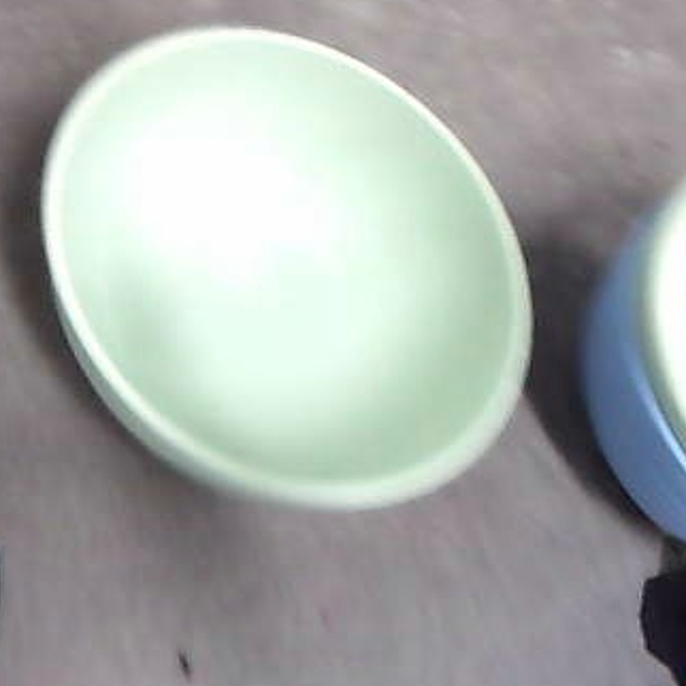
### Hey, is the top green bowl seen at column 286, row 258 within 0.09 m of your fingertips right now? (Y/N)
N.

